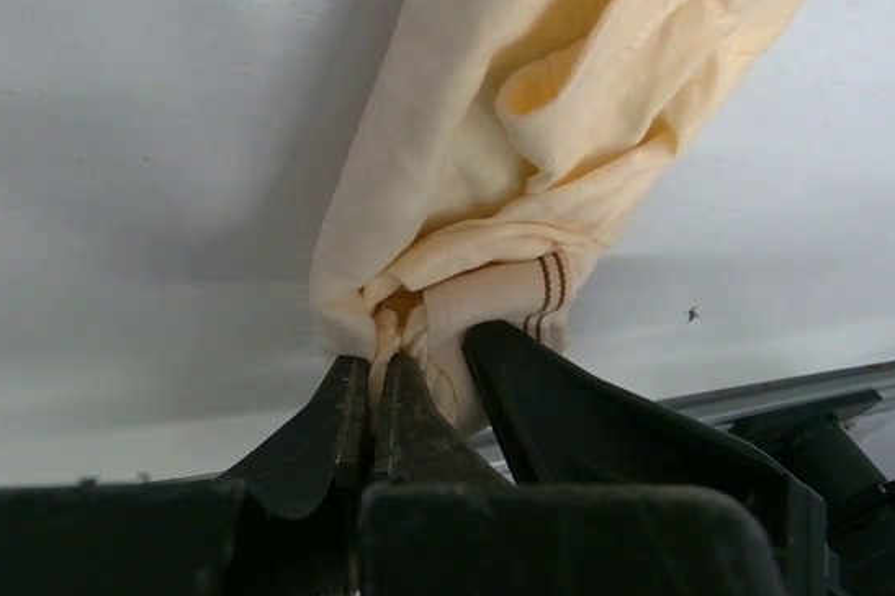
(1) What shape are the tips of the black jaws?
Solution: The black jaws taper to narrow tips.
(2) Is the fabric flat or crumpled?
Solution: Crumpled and bunched up
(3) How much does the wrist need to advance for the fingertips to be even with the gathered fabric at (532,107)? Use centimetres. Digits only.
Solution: 3.1
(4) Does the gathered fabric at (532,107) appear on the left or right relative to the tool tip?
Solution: right
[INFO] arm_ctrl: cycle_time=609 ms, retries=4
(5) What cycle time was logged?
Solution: The logged cycle time was 609 ms.
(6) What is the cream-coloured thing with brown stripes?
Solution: It is a piece of cloth, possibly a towel.
